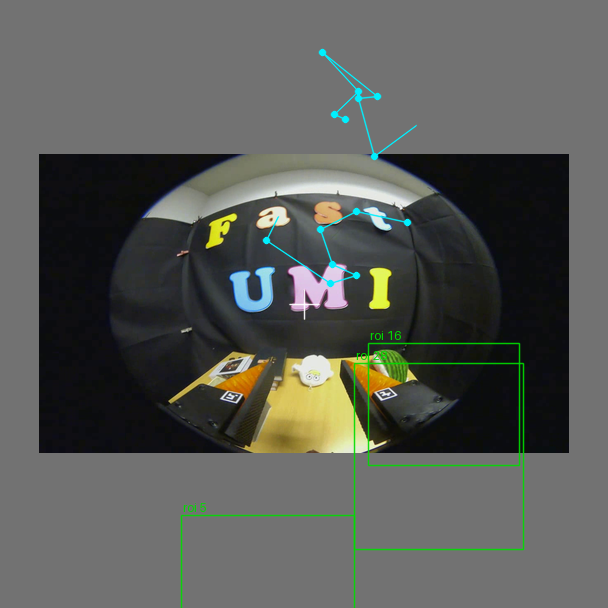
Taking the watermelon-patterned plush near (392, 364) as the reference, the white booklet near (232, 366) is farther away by 5.1 inches.
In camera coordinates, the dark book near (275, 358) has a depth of 25.2 inches.
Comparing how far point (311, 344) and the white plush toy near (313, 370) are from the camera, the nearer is the white plush toy near (313, 370).
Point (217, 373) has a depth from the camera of 20.6 inches.
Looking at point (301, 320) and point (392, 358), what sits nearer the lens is point (392, 358).
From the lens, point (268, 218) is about 29.0 inches away.
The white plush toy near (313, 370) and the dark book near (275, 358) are 8.2 inches apart.
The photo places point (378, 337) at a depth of 34.7 inches.
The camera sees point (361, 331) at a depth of 34.5 inches.
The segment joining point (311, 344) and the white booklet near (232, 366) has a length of 21.3 inches.
